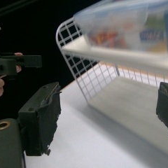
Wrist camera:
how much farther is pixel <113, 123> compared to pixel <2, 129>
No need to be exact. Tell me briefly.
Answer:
Relative to pixel <2, 129>, pixel <113, 123> is further back by 34 cm.
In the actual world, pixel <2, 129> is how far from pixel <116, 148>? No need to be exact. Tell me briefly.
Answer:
The vector from pixel <2, 129> to pixel <116, 148> has a length of 32 cm.
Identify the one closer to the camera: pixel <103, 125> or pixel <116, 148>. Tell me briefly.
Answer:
For pixel <103, 125> versus pixel <116, 148>, closer to the camera is pixel <116, 148>.
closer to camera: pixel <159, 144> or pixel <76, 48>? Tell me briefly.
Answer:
From the camera's viewpoint, the closer of pixel <159, 144> and pixel <76, 48> is pixel <159, 144>.
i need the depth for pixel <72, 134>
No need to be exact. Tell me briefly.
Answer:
The estimated depth of pixel <72, 134> from the camera is 43 cm.
